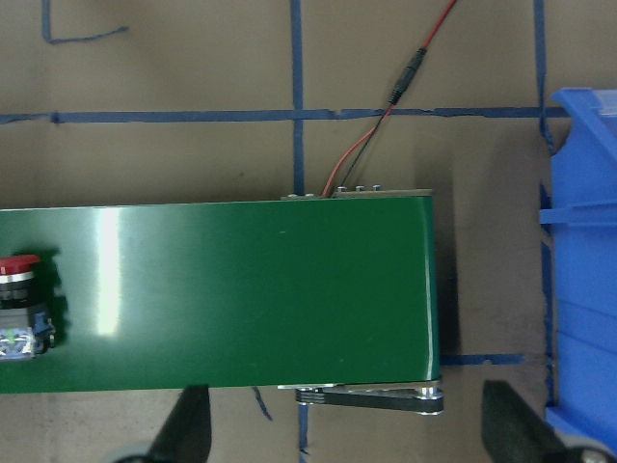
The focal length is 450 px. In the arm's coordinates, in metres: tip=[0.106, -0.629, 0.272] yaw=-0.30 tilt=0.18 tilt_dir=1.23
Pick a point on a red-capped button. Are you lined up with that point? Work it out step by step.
Red-capped button: at (15, 264)
Where the gripper would land: (325, 319)
Error right in the image ≈ -0.239 m
Error up in the image ≈ 0.051 m
Image right, in the arm's axes = (cos(yaw), sin(yaw)) = (cos(-0.30), sin(-0.30)) = (0.955, -0.296)
Image up, in the arm's axes = (-sin(yaw), cos(yaw)) = (0.296, 0.955)
Move = error right × image right + error up × image up = -0.239 × (0.955, -0.296) + 0.051 × (0.296, 0.955) = (-0.213, 0.119) m
New position = tip + move = (0.106, -0.629) + (-0.213, 0.119) = (-0.107, -0.510) m
Length of the move = √((-0.213)² + 0.119²) = 0.244 m
Lined up (within 0.02 m)? 0.244 ≥ 0.02, so no
